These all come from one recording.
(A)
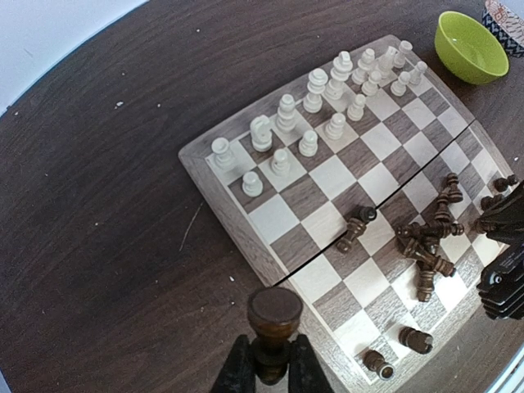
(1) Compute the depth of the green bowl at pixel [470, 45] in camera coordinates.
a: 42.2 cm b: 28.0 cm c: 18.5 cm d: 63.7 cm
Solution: b
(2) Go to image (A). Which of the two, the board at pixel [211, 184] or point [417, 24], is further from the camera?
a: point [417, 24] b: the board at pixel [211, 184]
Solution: a
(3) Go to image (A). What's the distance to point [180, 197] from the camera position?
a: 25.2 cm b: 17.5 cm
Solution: a
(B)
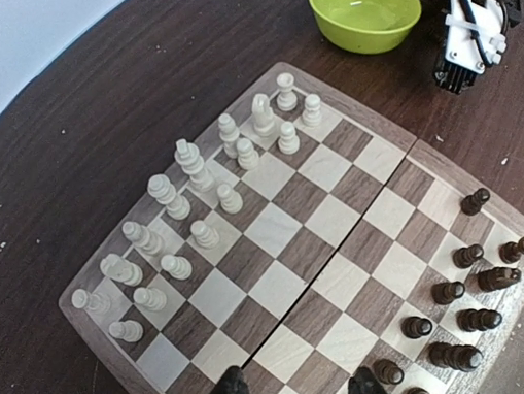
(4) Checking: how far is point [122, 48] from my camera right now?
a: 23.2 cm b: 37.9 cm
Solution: b
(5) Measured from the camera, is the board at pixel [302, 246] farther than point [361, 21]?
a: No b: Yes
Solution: a
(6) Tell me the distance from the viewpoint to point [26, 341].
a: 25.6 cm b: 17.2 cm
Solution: a
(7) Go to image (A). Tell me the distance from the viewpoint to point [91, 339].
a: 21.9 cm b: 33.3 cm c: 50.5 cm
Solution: a
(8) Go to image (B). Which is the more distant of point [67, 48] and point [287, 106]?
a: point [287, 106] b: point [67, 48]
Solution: b
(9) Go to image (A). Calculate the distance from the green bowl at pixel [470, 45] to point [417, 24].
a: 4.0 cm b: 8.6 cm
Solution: b
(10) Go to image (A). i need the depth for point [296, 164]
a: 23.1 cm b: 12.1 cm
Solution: a
